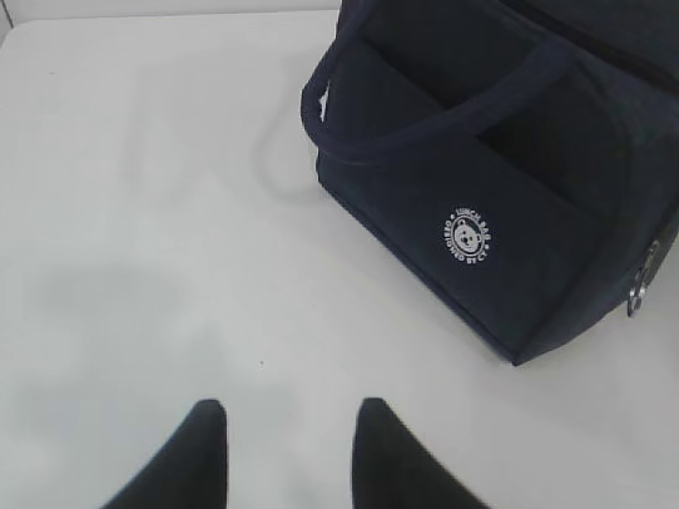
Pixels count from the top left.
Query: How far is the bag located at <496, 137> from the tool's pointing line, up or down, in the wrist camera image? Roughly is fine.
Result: 3 centimetres up
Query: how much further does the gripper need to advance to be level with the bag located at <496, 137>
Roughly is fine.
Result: about 23 centimetres
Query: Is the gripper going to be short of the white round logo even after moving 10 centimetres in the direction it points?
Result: yes
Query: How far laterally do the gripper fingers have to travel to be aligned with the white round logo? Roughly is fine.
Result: 11 centimetres right
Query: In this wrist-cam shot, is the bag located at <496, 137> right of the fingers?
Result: yes
